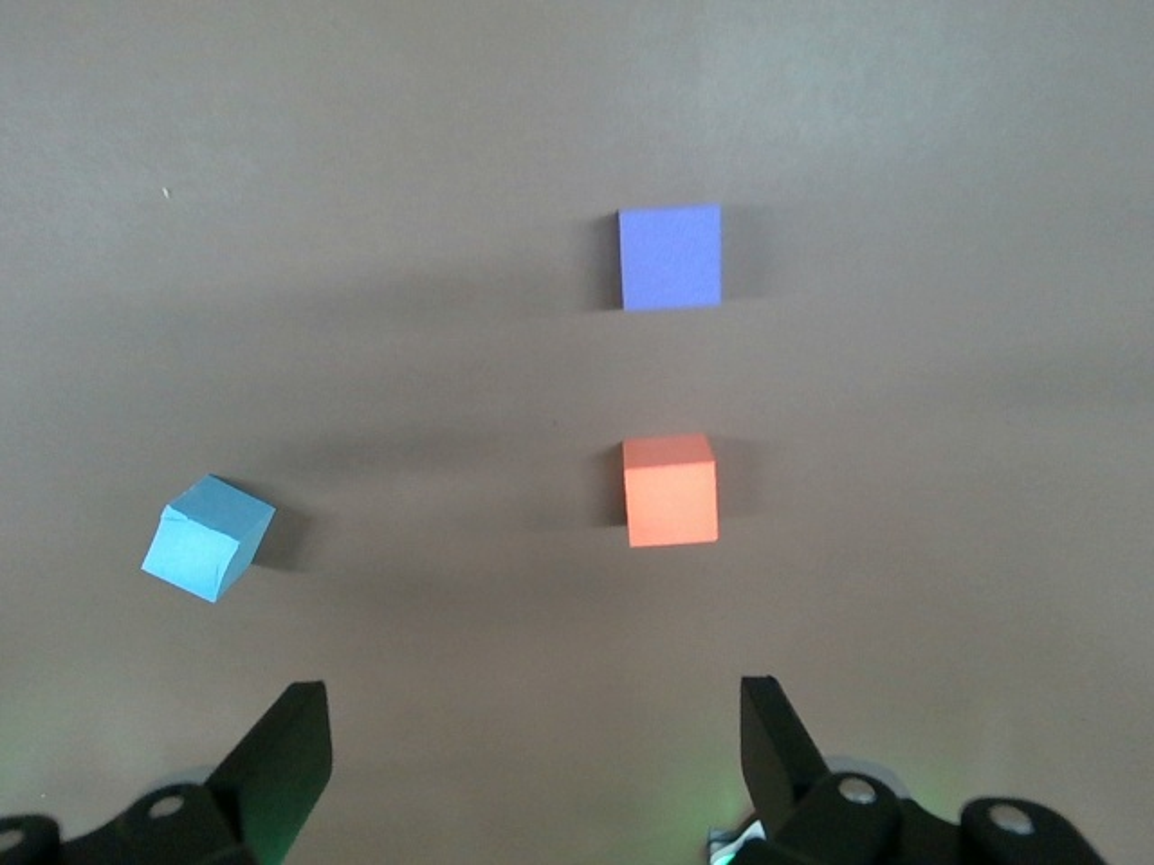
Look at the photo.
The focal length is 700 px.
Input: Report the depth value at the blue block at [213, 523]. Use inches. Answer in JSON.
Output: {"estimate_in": 20}
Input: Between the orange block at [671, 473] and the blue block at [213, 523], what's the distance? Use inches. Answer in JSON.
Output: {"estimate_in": 13}
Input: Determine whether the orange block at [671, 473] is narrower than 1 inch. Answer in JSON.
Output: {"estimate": false}
